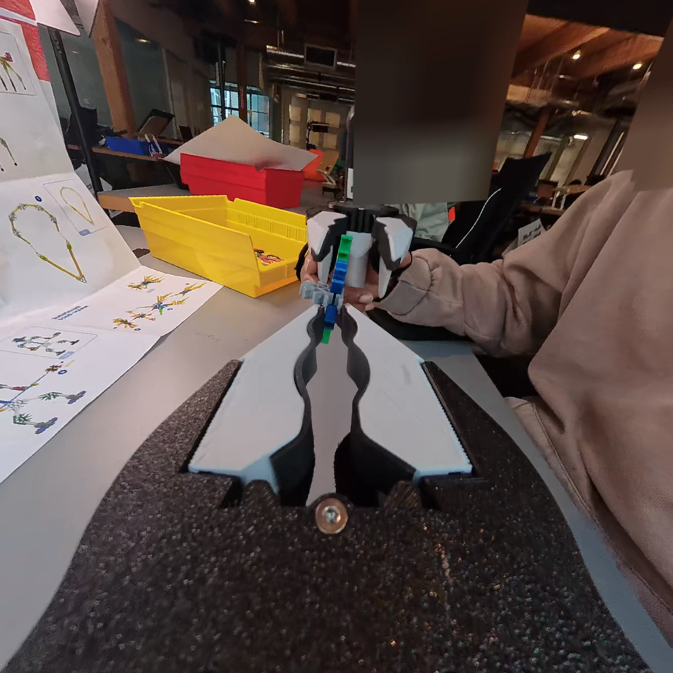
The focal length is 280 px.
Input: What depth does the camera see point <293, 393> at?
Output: Roughly 3.3 in
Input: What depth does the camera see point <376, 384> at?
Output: Roughly 3.4 in
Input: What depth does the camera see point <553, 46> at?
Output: Roughly 166.3 in
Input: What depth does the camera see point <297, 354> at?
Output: Roughly 3.9 in
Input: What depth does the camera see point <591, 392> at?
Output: Roughly 9.7 in
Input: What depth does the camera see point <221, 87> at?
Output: Roughly 195.3 in
